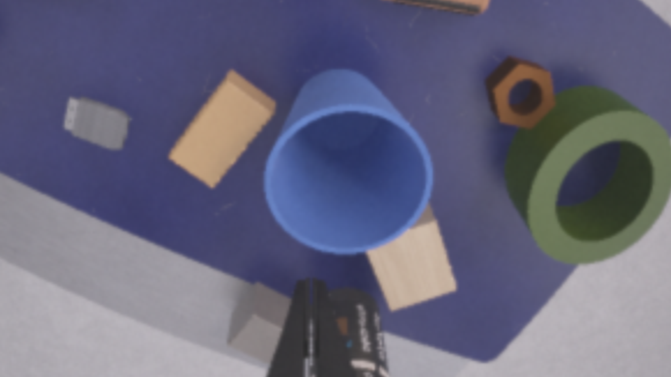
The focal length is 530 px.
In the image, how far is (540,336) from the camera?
1.618 meters

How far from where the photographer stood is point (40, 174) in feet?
1.129

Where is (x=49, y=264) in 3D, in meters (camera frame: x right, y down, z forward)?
(-0.231, 0.065, 0.387)

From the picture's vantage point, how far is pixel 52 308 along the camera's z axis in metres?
1.483

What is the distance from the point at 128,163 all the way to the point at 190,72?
0.080 m

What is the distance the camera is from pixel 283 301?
0.396 meters

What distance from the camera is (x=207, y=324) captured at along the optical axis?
0.420 meters

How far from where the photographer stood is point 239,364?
1.608m

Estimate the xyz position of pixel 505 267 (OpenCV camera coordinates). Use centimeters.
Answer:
(13.4, 6.2, 40.1)

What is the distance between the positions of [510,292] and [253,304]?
0.675ft

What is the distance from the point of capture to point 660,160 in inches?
12.07

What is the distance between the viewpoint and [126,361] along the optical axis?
1600 millimetres
